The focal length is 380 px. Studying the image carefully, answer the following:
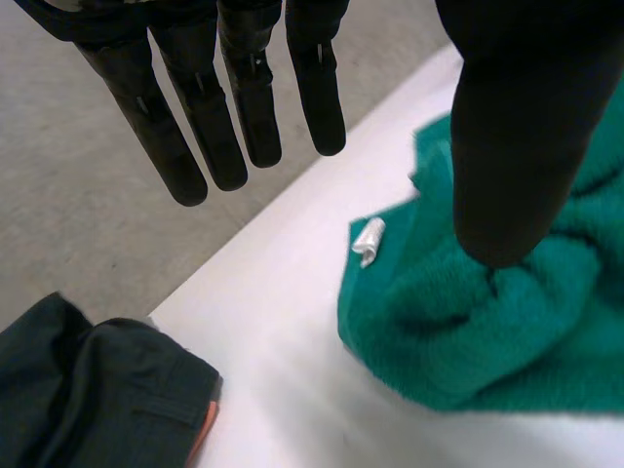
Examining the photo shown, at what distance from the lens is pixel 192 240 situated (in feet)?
2.238

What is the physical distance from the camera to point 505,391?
185 mm

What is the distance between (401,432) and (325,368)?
8.5 centimetres

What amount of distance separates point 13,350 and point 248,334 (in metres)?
0.189

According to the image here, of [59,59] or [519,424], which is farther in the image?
[59,59]

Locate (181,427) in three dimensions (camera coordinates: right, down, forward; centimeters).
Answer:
(-9.6, 14.0, 27.9)

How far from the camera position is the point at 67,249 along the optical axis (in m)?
0.590

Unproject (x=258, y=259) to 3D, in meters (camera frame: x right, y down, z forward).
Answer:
(-0.075, 0.031, 0.531)

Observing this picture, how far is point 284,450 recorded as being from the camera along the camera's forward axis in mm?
241

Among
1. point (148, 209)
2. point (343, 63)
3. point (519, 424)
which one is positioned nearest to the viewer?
point (519, 424)

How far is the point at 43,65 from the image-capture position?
55.6 centimetres

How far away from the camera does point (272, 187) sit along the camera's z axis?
2.453 feet

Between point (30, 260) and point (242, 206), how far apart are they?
0.341m

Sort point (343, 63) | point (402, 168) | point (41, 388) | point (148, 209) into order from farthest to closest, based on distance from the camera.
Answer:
point (343, 63) → point (148, 209) → point (402, 168) → point (41, 388)

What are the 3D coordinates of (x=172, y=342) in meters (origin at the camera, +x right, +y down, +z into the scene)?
(-0.124, 0.093, 0.336)

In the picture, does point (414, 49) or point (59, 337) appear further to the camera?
point (414, 49)

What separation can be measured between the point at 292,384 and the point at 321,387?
0.029 m

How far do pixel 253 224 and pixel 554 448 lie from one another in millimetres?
591

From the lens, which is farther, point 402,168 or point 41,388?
point 402,168

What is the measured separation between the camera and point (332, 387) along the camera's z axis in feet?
0.854

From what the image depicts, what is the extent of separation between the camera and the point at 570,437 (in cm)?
15.8

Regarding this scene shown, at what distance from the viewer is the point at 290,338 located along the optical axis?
1.099ft

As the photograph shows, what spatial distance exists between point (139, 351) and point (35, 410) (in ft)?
0.254
